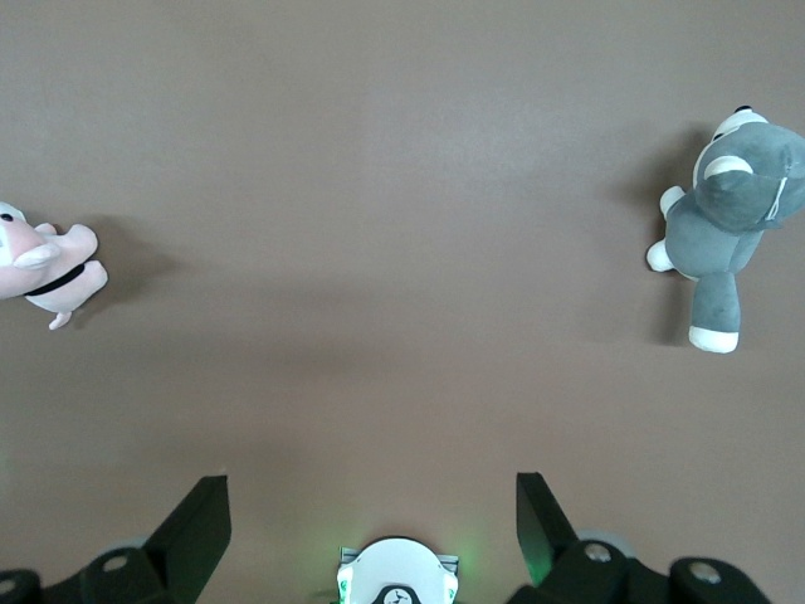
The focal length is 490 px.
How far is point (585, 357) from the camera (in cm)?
68.9
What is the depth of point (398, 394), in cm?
70.4
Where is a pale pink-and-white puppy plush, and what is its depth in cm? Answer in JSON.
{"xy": [44, 267], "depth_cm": 56.6}
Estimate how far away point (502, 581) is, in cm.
76.5
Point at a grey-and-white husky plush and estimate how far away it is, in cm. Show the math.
Location: (723, 214)
Edges: (661, 197), (757, 243)
Size in the image = sqrt((757 - 661)**2 + (243 - 197)**2) = 106 px
Real size ~ 12.4 cm
Depth = focal length * real size / size in the image = 490 * 12.4 / 106 = 57.3 cm
